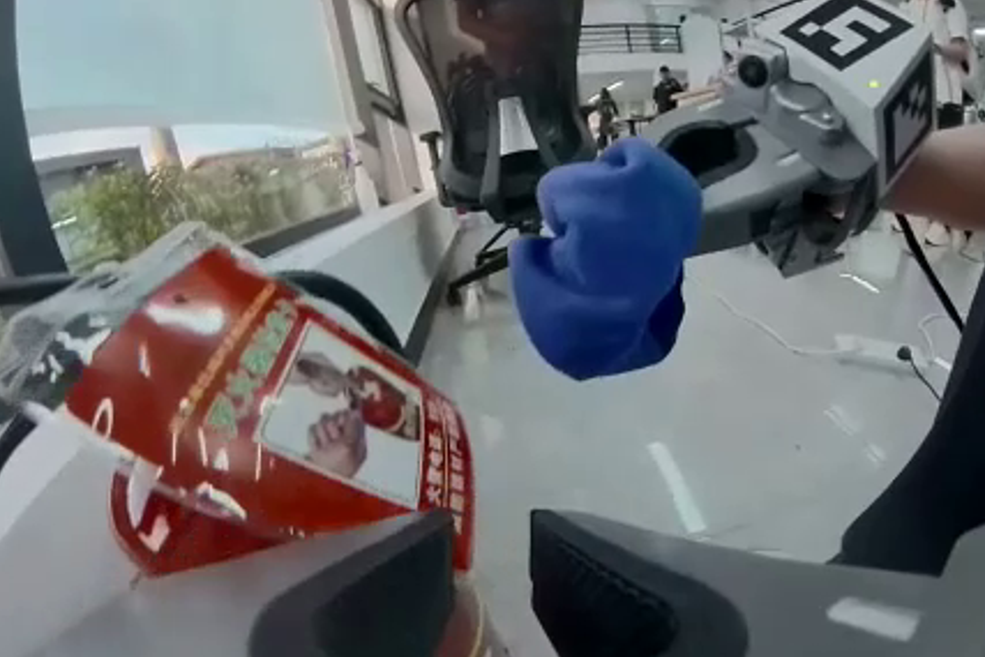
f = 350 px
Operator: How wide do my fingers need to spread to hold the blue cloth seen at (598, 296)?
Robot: 68 mm
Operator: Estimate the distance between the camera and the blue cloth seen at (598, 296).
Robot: 124 mm
